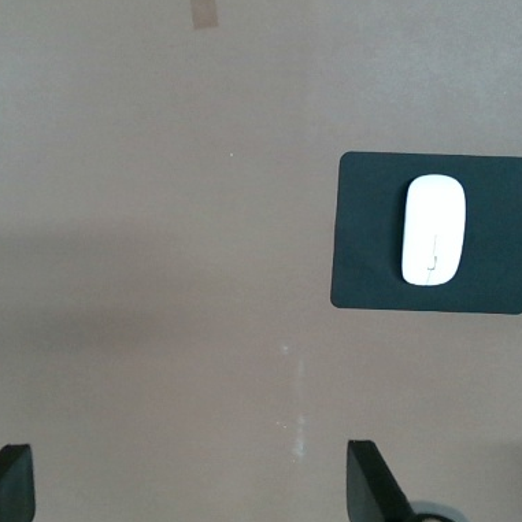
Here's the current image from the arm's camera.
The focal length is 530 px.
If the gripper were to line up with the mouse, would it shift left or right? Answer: right
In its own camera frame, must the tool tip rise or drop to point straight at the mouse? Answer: up
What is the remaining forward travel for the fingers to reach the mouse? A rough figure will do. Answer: 14 inches
